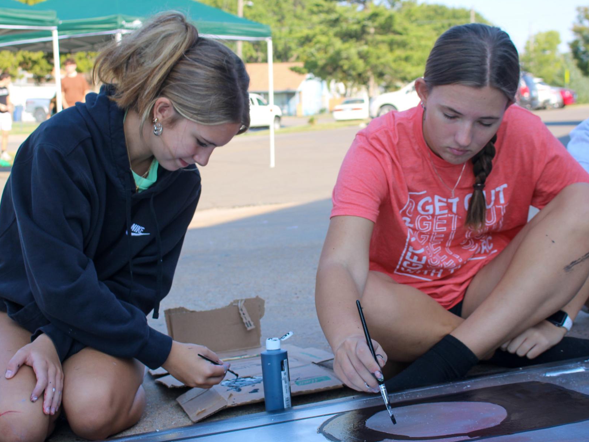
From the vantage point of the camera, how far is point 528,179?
2224 mm

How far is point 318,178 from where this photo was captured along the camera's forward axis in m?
8.86

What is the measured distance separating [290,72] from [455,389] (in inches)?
2189

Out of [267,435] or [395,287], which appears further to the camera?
[395,287]

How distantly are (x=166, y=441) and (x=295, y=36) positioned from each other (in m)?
36.7

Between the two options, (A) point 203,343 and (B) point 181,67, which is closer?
(B) point 181,67

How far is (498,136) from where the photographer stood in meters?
2.22

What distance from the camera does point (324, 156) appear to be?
12428 millimetres

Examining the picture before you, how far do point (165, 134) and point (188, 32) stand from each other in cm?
29

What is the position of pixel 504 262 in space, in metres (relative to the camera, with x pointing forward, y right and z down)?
(2.22, 0.68, 0.14)

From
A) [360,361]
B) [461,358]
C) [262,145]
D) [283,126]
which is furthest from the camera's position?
[283,126]

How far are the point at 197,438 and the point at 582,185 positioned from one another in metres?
1.42

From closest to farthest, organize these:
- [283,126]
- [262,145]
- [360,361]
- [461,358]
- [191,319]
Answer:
1. [360,361]
2. [461,358]
3. [191,319]
4. [262,145]
5. [283,126]

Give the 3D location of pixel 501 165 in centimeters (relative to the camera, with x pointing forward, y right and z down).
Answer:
(221, 67, -18)

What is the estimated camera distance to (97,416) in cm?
182

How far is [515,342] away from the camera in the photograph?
7.13ft

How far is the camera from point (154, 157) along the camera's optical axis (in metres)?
2.07

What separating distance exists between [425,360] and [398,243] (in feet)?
1.27

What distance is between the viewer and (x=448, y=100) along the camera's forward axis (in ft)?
6.43

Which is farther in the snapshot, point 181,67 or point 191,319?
point 191,319

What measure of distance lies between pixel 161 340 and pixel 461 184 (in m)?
1.06

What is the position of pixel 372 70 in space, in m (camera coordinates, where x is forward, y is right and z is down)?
(36.27, 4.15, -8.04)

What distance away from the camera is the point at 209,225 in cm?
565
